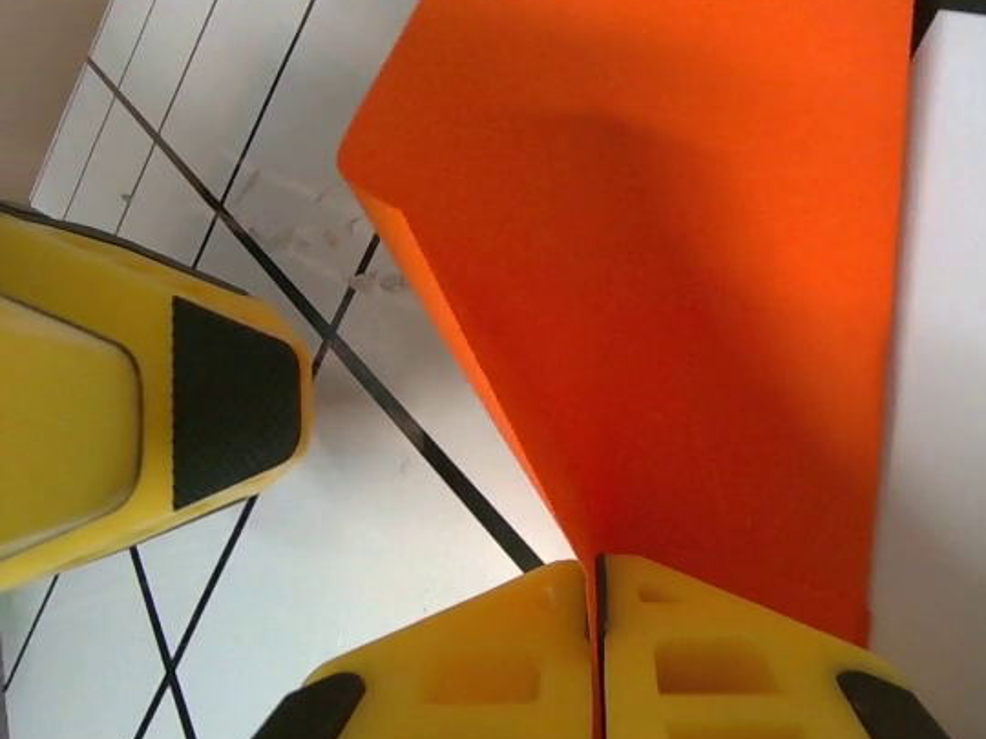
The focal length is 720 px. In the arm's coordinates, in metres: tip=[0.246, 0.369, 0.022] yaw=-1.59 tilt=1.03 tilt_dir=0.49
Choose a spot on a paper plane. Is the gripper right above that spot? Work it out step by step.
Paper plane: at (694, 254)
Going straight down, the gripper lands at: (648, 599)
Error right in the image: about 0.015 m
Error up in the image: about 0.047 m
Image right, in the arm's axes = (cos(yaw), sin(yaw)) = (cos(-1.59), sin(-1.59)) = (-0.019, -1.000)
Image up, in the arm's axes = (-sin(yaw), cos(yaw)) = (1.000, -0.019)
Move = error right * image right + error up * image up = 0.015 * (-0.019, -1.000) + 0.047 * (1.000, -0.019) = (0.047, -0.016) m
Goal = tip + move = (0.246, 0.369) + (0.047, -0.016) = (0.293, 0.353) m
Distance to move = sqrt(0.047^2 + (-0.016)^2) = 0.050 m
Lined up (within 0.02 m)? 0.050 >= 0.02, so no
